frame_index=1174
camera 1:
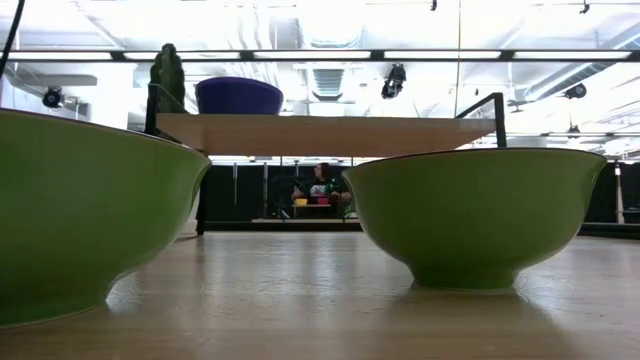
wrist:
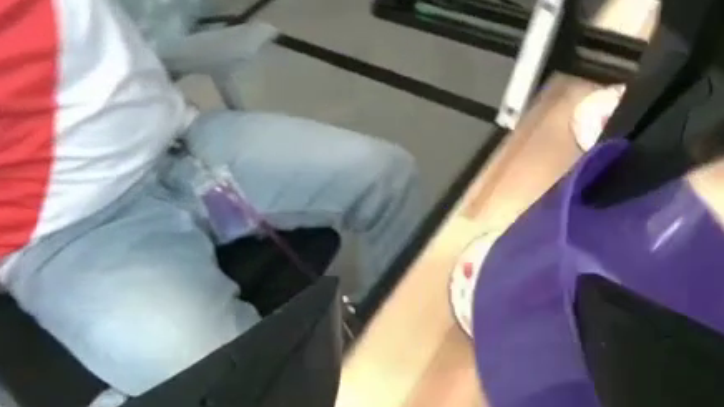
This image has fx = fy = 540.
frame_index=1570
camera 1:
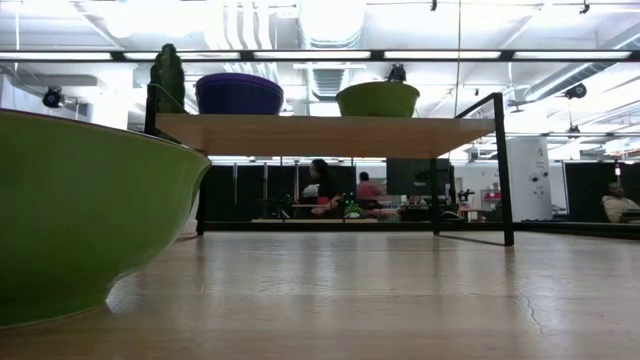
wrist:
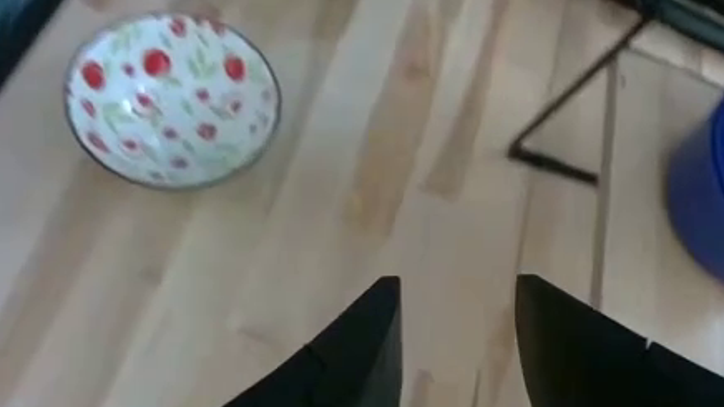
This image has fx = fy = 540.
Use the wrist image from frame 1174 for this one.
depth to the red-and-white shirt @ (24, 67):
71.8 centimeters
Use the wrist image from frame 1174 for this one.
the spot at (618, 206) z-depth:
18.5 centimeters
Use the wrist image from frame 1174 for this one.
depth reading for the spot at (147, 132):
84.9 centimeters
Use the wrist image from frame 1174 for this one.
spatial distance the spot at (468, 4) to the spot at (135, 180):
55.3 centimeters
